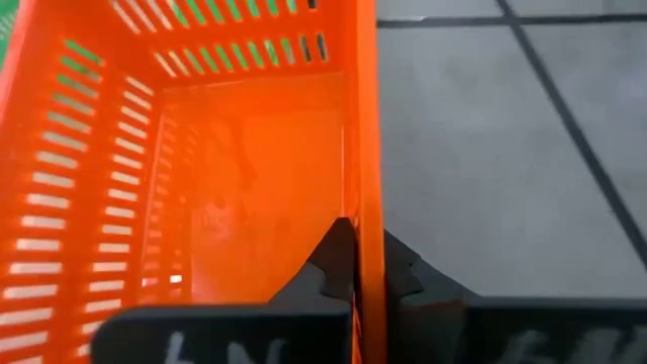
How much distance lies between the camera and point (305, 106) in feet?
0.655

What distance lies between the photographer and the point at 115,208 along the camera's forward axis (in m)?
0.176

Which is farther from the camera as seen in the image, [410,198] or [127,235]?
[410,198]

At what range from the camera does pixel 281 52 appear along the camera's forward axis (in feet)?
0.630

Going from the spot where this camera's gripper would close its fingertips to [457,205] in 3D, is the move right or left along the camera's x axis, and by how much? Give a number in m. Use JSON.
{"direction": "right", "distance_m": 0.105}

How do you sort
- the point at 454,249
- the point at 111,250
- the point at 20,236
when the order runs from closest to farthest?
the point at 20,236 < the point at 111,250 < the point at 454,249

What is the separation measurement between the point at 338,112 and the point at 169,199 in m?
0.112

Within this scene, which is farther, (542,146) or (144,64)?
(542,146)

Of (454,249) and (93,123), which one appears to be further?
(454,249)

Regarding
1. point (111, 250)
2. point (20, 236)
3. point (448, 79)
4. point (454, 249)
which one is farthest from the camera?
point (448, 79)

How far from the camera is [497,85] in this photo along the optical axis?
336 millimetres

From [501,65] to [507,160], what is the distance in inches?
4.55

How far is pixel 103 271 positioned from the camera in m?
0.167

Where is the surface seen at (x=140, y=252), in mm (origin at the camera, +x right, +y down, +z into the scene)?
(-104, 39, 185)

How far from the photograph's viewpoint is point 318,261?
73 mm

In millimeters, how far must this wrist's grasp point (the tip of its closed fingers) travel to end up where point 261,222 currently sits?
86

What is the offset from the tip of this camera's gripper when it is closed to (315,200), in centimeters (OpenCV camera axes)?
(-1.4, -0.9, 7.3)

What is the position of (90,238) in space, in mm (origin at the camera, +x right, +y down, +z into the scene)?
(-116, 27, 163)

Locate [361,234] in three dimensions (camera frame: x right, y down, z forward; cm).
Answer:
(0.9, 1.2, 7.9)

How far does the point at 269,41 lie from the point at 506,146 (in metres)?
0.241

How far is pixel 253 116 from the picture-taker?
0.663 ft

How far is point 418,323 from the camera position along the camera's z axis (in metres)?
0.055

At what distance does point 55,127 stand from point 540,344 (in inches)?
7.56

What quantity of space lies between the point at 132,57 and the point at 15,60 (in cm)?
5.8

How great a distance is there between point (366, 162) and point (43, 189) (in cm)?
14.8

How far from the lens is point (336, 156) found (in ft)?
0.617

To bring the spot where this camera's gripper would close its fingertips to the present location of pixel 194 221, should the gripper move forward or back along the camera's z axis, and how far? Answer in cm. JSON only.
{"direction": "forward", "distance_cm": 7.8}
